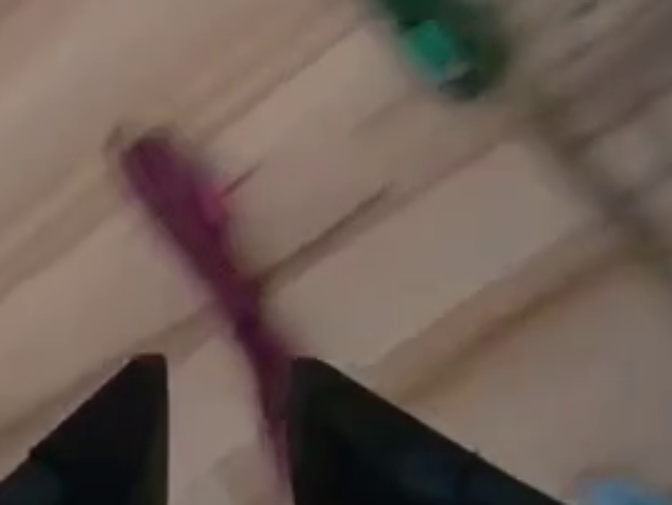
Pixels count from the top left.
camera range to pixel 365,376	32.9 cm
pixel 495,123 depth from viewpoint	32.9 cm
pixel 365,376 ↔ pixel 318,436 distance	24.1 cm
